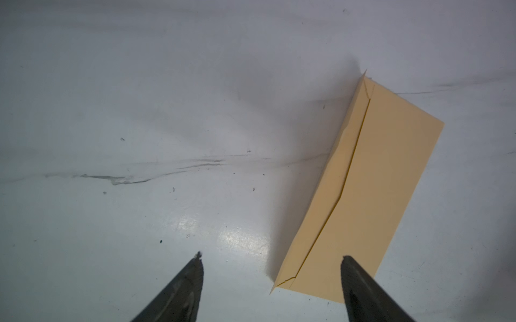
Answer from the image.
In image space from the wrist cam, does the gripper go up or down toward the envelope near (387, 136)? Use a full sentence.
For the jaws to point directly at the envelope near (387, 136), the camera frame direction is up.
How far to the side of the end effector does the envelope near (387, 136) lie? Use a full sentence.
For the fingers to line up with the envelope near (387, 136), the hand should shift 134 mm right.
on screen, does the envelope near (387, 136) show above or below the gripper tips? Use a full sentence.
In the photo, the envelope near (387, 136) is above the gripper tips.
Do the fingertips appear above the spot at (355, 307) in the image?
Yes.
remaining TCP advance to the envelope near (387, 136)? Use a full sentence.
The remaining forward travel before the fingers are even with the envelope near (387, 136) is 120 mm.
